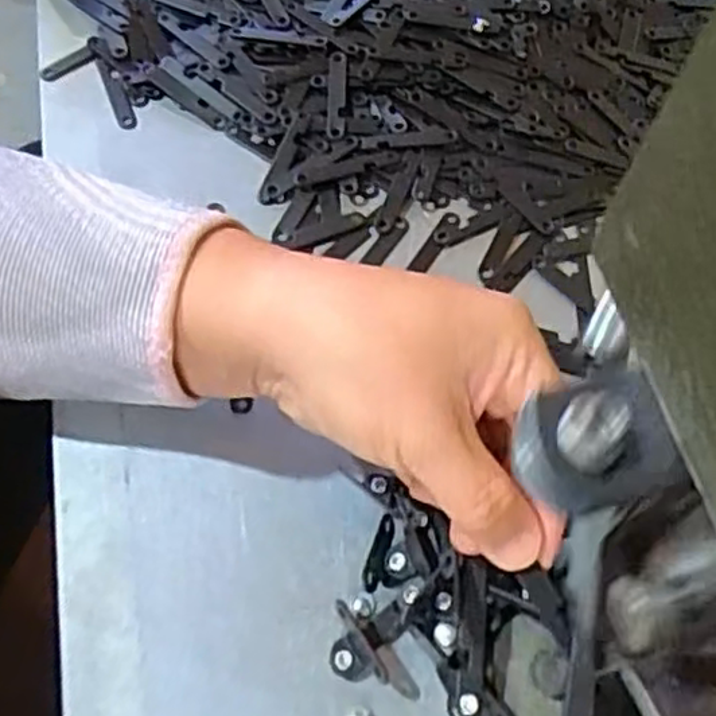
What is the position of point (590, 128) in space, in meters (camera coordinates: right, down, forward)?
(0.121, -0.118, 0.415)

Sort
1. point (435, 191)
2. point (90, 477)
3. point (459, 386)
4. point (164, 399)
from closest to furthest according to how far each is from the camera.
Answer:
1. point (459, 386)
2. point (164, 399)
3. point (90, 477)
4. point (435, 191)

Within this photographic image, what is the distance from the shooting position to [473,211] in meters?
0.396

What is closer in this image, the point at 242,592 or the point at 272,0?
the point at 242,592

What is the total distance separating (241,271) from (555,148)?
0.684ft

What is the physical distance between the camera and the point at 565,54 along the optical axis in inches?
17.06

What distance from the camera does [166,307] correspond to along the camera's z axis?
271mm

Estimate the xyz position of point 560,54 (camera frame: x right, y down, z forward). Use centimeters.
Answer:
(11.1, -16.6, 43.2)

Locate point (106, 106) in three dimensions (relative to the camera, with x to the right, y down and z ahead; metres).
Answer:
(-0.123, -0.124, 0.410)

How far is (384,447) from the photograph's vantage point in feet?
0.852

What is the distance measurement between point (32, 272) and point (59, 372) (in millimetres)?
35

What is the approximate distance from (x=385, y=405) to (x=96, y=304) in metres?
0.099

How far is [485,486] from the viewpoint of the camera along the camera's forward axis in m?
0.260

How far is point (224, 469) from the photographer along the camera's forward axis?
0.343 metres

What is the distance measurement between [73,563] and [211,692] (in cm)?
6.5

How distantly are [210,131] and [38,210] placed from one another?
5.47 inches

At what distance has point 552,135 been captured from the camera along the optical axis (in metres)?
0.409

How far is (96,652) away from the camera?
1.036ft

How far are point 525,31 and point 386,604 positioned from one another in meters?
0.291

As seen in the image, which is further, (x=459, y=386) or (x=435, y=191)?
(x=435, y=191)

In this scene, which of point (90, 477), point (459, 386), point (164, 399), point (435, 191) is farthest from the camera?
point (435, 191)

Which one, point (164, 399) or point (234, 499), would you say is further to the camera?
point (234, 499)

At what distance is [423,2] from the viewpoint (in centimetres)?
42.8
